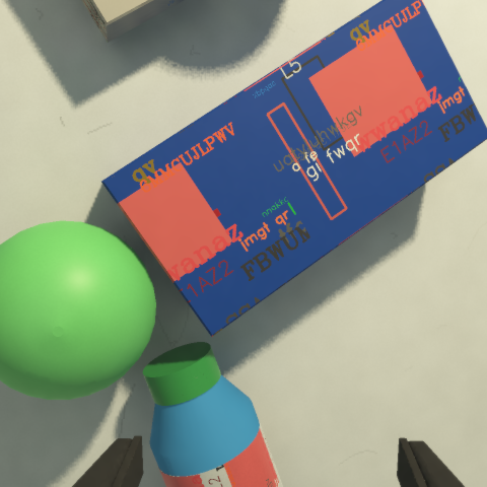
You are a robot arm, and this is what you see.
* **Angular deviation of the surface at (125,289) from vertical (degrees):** 41
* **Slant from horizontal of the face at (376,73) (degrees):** 0
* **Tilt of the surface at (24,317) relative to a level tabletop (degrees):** 23
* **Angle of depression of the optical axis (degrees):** 76
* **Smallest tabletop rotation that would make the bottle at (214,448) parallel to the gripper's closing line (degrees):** 71
